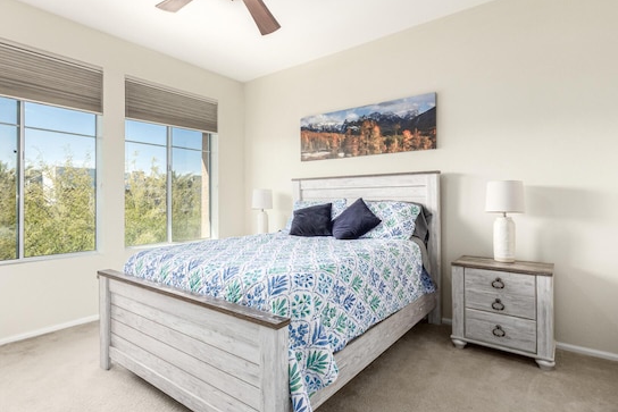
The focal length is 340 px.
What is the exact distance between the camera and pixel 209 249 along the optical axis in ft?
7.98

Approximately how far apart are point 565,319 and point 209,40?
13.5 ft

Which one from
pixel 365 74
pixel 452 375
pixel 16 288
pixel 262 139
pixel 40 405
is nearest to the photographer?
pixel 40 405

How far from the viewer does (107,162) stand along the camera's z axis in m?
3.36

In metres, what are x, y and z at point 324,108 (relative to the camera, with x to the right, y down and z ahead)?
(0.17, -1.17, 4.09)

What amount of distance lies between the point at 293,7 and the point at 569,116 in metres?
2.40

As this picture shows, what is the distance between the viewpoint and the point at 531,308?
2.44 metres

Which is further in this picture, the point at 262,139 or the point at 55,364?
the point at 262,139

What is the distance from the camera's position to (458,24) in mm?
3201

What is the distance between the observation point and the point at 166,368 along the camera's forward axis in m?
1.86

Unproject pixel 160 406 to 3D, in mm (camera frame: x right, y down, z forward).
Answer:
(-836, 1128, 1881)

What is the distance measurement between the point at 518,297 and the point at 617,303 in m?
0.77

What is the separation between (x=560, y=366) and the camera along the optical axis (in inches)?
97.9

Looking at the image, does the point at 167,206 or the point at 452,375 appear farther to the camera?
the point at 167,206

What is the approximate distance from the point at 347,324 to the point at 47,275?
9.29ft

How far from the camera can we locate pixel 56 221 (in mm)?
3141

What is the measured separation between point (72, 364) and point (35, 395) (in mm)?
390

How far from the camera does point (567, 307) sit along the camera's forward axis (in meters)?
2.78

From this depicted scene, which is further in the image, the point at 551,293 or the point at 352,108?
the point at 352,108

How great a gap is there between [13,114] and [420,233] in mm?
3786

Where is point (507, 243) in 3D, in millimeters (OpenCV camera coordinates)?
(1509, 286, 2701)

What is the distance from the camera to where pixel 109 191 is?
338cm

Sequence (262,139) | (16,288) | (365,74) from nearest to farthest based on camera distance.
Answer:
(16,288) → (365,74) → (262,139)
